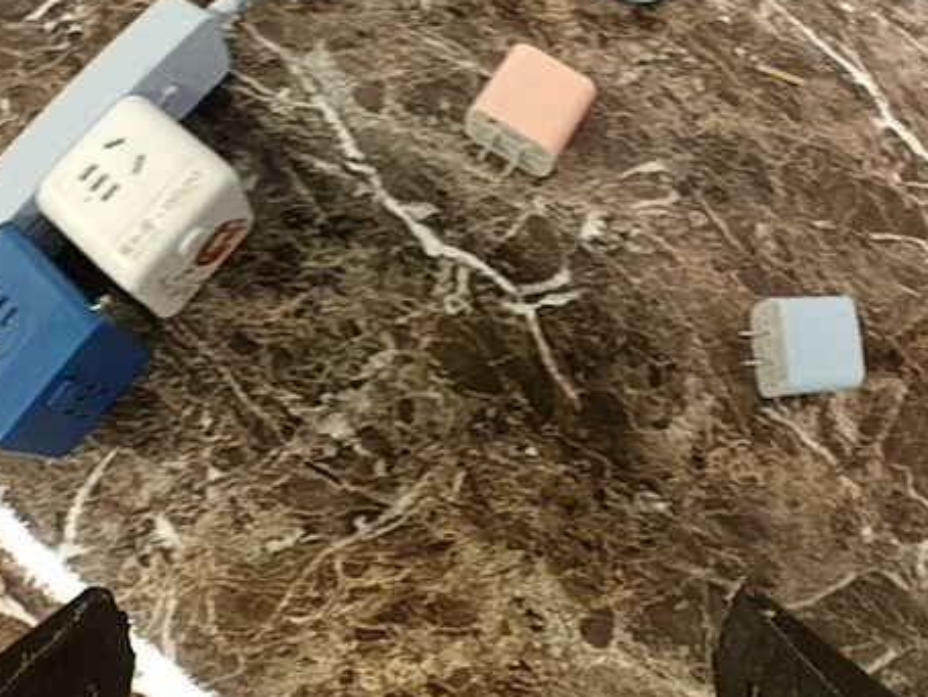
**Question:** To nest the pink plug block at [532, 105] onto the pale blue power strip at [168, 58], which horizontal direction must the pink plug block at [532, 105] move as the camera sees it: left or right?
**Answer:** left

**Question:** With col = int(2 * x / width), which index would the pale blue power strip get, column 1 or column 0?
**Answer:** column 0

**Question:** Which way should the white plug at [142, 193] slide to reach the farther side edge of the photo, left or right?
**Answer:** right

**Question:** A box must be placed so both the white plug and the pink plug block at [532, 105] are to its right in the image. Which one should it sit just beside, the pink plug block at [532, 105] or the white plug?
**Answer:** the white plug

